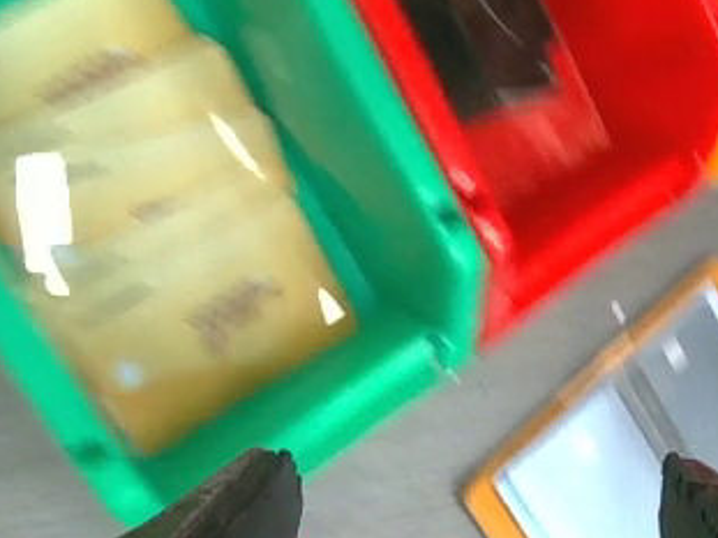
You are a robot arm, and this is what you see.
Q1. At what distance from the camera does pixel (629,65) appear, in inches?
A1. Somewhere near 13.1 inches.

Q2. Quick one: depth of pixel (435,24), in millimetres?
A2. It's roughly 336 millimetres from the lens.

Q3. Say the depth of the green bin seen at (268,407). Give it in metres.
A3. Approximately 0.295 metres.

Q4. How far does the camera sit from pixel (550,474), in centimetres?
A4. It's about 34.9 centimetres away.

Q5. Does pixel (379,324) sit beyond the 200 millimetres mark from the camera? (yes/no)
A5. yes

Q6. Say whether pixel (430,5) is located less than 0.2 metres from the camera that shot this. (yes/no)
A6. no

